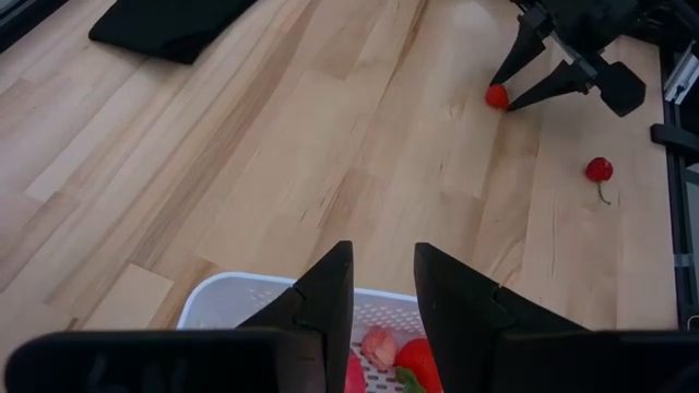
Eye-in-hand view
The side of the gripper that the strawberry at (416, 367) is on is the right.
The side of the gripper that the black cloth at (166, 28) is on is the left.
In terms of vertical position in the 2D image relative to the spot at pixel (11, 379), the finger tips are further up.
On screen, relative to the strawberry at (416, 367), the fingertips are higher.
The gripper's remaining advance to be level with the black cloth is 331 mm.
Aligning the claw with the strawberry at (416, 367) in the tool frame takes 35 mm to the right and 140 mm down.
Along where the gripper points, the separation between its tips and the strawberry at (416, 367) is 97 mm.
